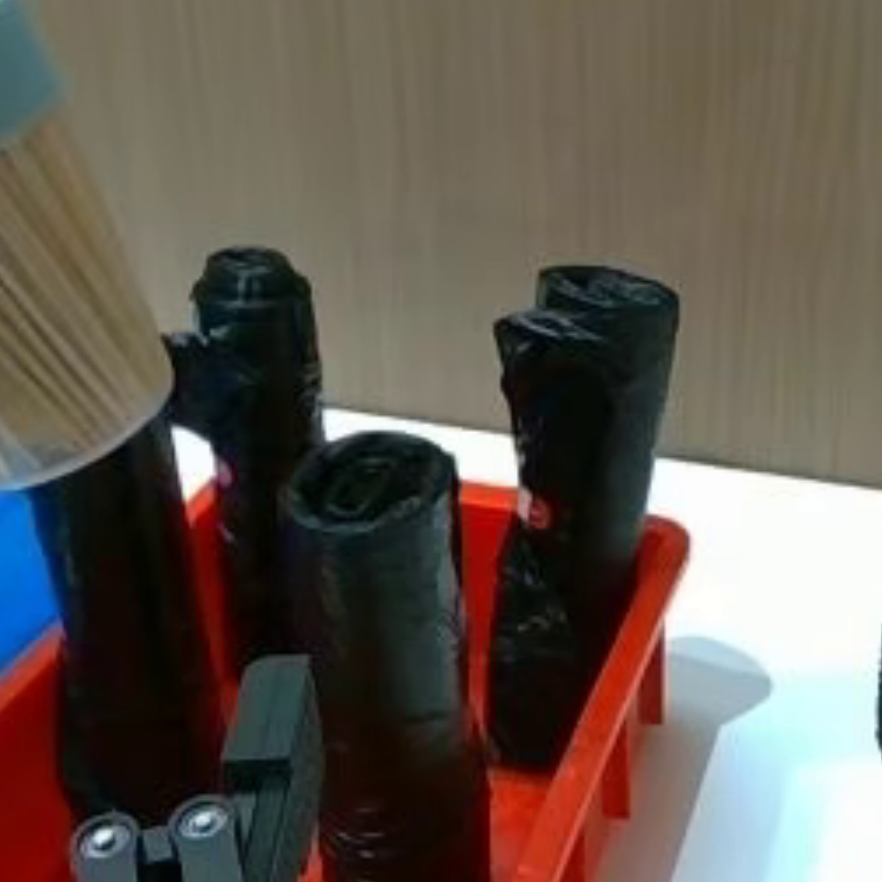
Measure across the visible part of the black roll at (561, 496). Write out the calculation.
Real span ≈ 16.6 cm
Edge pixels: (523, 764), (594, 268)
Apparent span = sqrt((594 - 523)^2 + (764 - 268)^2) = 501 px
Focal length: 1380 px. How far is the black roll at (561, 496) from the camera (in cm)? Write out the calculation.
Depth = focal length * real span / apparent span = 1380 * 16.6 / 501 = 45.7 cm
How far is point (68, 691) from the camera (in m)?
0.397
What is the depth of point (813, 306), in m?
0.614
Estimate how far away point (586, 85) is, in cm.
61.1
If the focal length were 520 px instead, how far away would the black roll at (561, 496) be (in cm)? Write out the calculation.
Depth = focal length * real span / apparent span = 520 * 16.6 / 501 = 17.2 cm
